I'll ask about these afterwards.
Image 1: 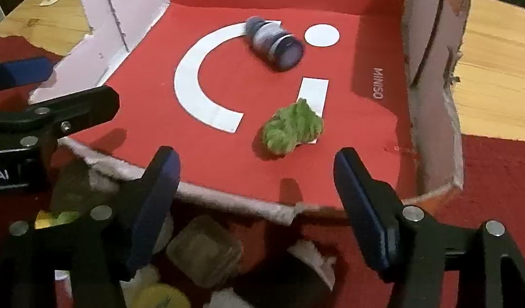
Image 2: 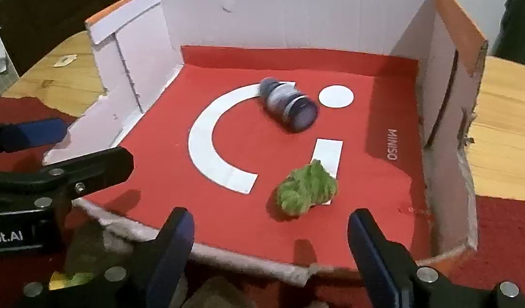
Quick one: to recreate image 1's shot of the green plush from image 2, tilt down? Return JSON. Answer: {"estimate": "yes"}
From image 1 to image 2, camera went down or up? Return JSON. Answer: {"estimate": "up"}
